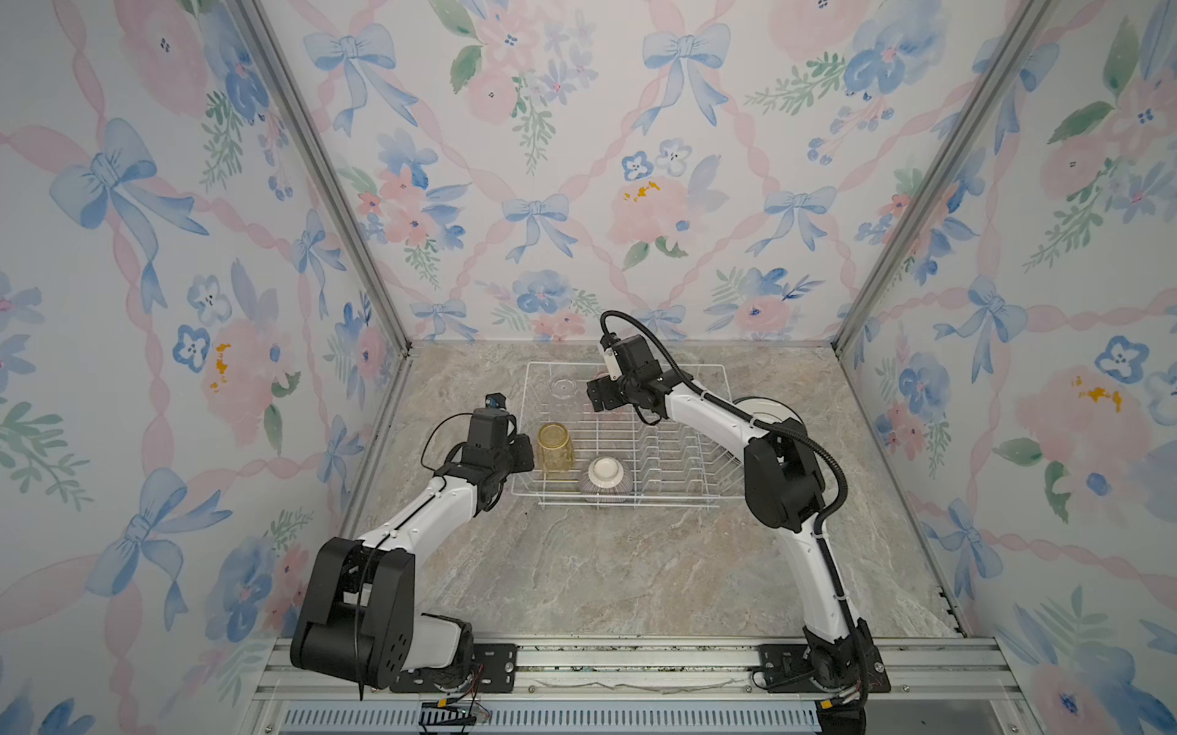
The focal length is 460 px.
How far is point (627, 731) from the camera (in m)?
0.705
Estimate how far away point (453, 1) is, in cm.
71.5
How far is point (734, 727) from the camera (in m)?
0.712
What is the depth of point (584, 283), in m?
1.129
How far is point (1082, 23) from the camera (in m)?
0.650
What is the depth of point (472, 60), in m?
0.775
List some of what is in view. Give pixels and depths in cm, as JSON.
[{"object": "yellow glass cup", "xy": [556, 454], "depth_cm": 92.2}, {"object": "clear glass cup", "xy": [562, 383], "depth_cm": 100.6}]
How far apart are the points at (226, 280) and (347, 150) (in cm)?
37.8
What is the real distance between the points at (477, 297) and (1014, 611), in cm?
121.3
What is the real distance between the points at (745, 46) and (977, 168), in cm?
47.4
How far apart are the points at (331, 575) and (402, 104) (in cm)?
79.6
